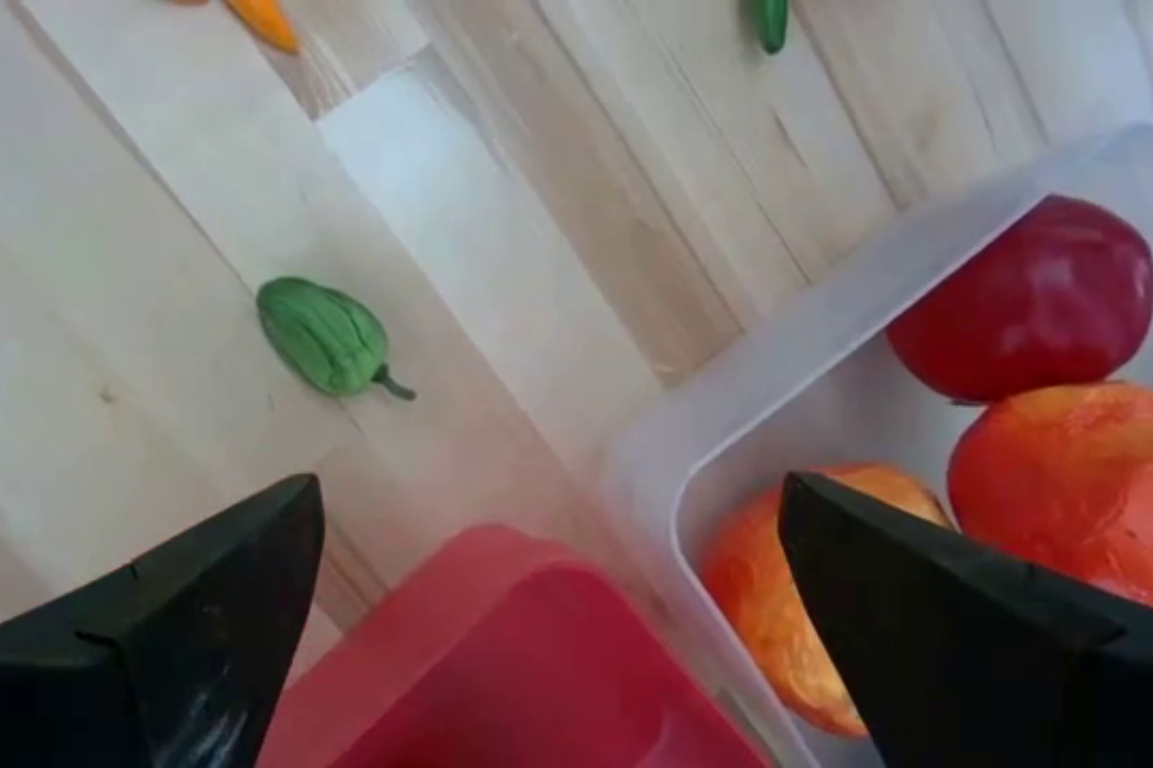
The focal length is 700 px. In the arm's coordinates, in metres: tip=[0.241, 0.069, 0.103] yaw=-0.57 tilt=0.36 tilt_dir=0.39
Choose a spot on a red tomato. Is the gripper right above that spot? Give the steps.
Red tomato: at (1032, 321)
Spot straight below the gripper: (448, 423)
Error right in the picture ≈ 0.158 m
Error up in the picture ≈ 0.031 m
Picture right, in the arm's axes = (cos(yaw), sin(yaw)) = (cos(-0.57), sin(-0.57)) = (0.842, -0.540)
Picture up, in the arm's axes = (-sin(yaw), cos(yaw)) = (0.540, 0.842)
Move = error right × picture right + error up × picture up = 0.158 × (0.842, -0.540) + 0.031 × (0.540, 0.842) = (0.150, -0.059) m
Goal = tip + move = (0.241, 0.069) + (0.150, -0.059) = (0.391, 0.010) m
Distance to move = √(0.150² + (-0.059)²) = 0.161 m
Lined up (within 0.02 m)? 0.161 ≥ 0.02, so no
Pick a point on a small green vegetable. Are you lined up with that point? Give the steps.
Small green vegetable: at (325, 333)
Spot straight below the gripper: (448, 423)
Error right in the picture ≈ -0.036 m
Error up in the picture ≈ 0.028 m
Picture right, in the arm's axes = (cos(yaw), sin(yaw)) = (cos(-0.57), sin(-0.57)) = (0.842, -0.540)
Picture up, in the arm's axes = (-sin(yaw), cos(yaw)) = (0.540, 0.842)
Move = error right × picture right + error up × picture up = -0.036 × (0.842, -0.540) + 0.028 × (0.540, 0.842) = (-0.015, 0.043) m
Goal = tip + move = (0.241, 0.069) + (-0.015, 0.043) = (0.226, 0.112) m
Distance to move = √((-0.015)² + 0.043²) = 0.046 m
Lined up (within 0.02 m)? 0.046 ≥ 0.02, so no
